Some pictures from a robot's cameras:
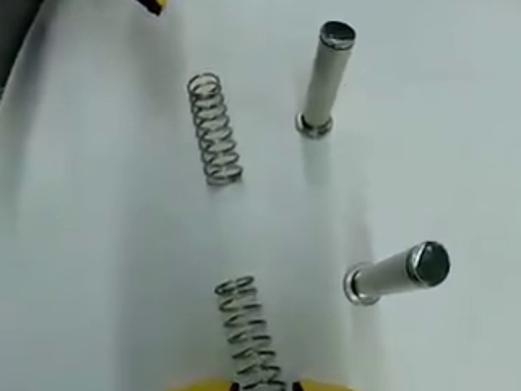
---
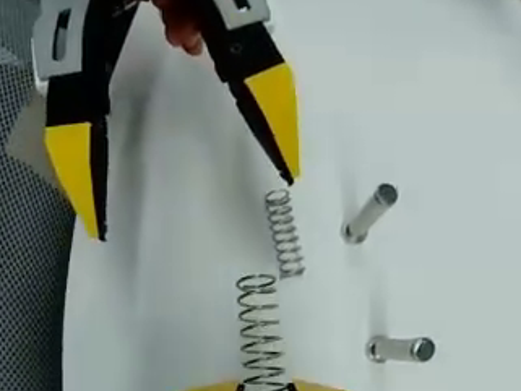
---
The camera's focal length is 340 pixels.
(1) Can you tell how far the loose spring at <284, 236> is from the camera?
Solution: 21.1 centimetres
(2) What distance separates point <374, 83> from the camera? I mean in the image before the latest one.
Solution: 16.8 centimetres
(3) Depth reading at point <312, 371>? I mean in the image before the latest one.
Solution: 11.8 centimetres
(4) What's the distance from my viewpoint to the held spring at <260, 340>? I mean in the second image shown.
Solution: 18.2 centimetres
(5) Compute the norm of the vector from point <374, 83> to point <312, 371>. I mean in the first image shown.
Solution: 14.2 centimetres
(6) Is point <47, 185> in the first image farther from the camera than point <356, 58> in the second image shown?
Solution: no
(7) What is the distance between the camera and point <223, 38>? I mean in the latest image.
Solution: 13.4 centimetres
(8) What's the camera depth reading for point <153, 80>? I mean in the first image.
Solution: 16.7 centimetres
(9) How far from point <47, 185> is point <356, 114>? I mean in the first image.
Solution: 15.4 centimetres
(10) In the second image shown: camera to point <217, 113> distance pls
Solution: 25.2 centimetres
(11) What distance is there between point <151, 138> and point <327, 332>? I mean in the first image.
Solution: 11.4 centimetres
